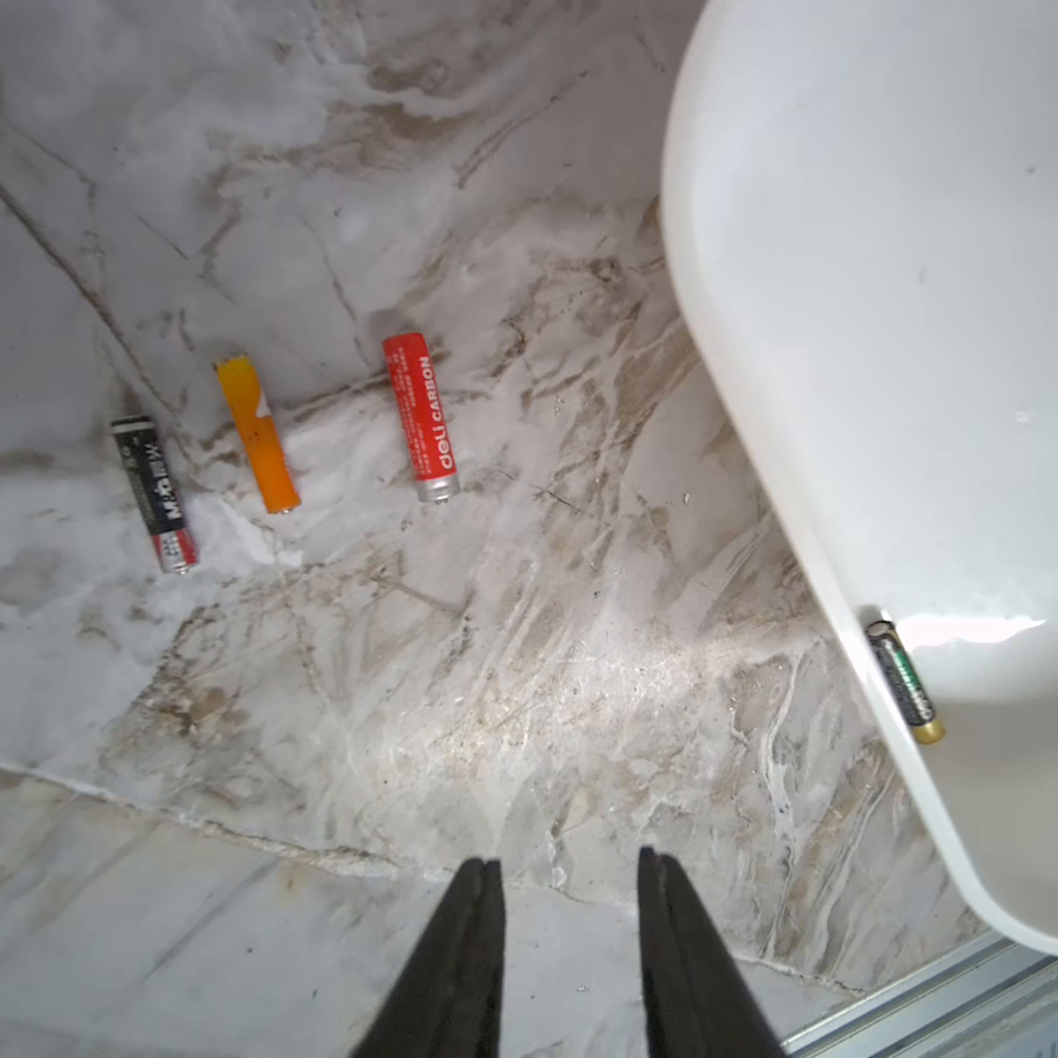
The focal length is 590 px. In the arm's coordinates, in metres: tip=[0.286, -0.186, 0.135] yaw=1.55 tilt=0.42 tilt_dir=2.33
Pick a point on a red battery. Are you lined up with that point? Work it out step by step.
Red battery: pixel (405, 350)
Going straight down, the gripper lands at: (469, 636)
Error right in the picture ≈ -0.019 m
Error up in the picture ≈ 0.090 m
Picture right, in the arm's axes = (cos(yaw), sin(yaw)) = (cos(1.55), sin(1.55)) = (0.021, 1.000)
Picture up, in the arm's axes = (-sin(yaw), cos(yaw)) = (-1.000, 0.021)
Move = error right × picture right + error up × picture up = -0.019 × (0.021, 1.000) + 0.090 × (-1.000, 0.021) = (-0.090, -0.017) m
Goal = tip + move = (0.286, -0.186) + (-0.090, -0.017) = (0.196, -0.203) m
Distance to move = √((-0.090)² + (-0.017)²) = 0.092 m
Lined up (within 0.02 m)? 0.092 ≥ 0.02, so no
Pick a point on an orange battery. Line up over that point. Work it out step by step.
Orange battery: pixel (252, 416)
Going straight down, the gripper lands at: (469, 636)
Error right in the picture ≈ -0.063 m
Error up in the picture ≈ 0.072 m
Picture right, in the arm's axes = (cos(yaw), sin(yaw)) = (cos(1.55), sin(1.55)) = (0.021, 1.000)
Picture up, in the arm's axes = (-sin(yaw), cos(yaw)) = (-1.000, 0.021)
Move = error right × picture right + error up × picture up = -0.063 × (0.021, 1.000) + 0.072 × (-1.000, 0.021) = (-0.073, -0.061) m
Goal = tip + move = (0.286, -0.186) + (-0.073, -0.061) = (0.213, -0.247) m
Distance to move = √((-0.073)² + (-0.061)²) = 0.095 m
Already lined up (within 0.02 m)? 0.095 ≥ 0.02, so no
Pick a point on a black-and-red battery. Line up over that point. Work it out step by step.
Black-and-red battery: pixel (135, 431)
Going straight down, the gripper lands at: (469, 636)
Error right in the picture ≈ -0.092 m
Error up in the picture ≈ 0.068 m
Picture right, in the arm's axes = (cos(yaw), sin(yaw)) = (cos(1.55), sin(1.55)) = (0.021, 1.000)
Picture up, in the arm's axes = (-sin(yaw), cos(yaw)) = (-1.000, 0.021)
Move = error right × picture right + error up × picture up = -0.092 × (0.021, 1.000) + 0.068 × (-1.000, 0.021) = (-0.070, -0.091) m
Goal = tip + move = (0.286, -0.186) + (-0.070, -0.091) = (0.216, -0.277) m
Distance to move = √((-0.070)² + (-0.091)²) = 0.115 m
Already lined up (within 0.02 m)? 0.115 ≥ 0.02, so no
